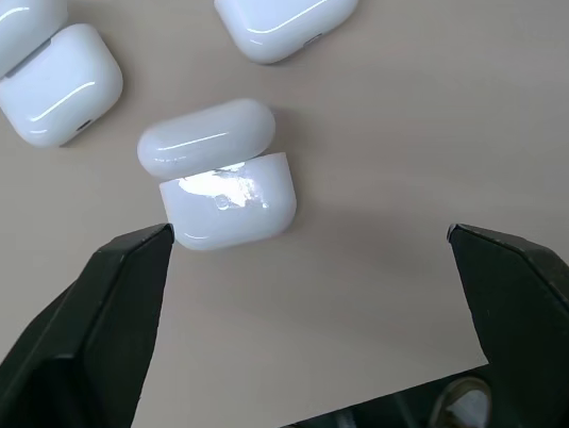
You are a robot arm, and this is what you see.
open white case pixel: (218, 179)
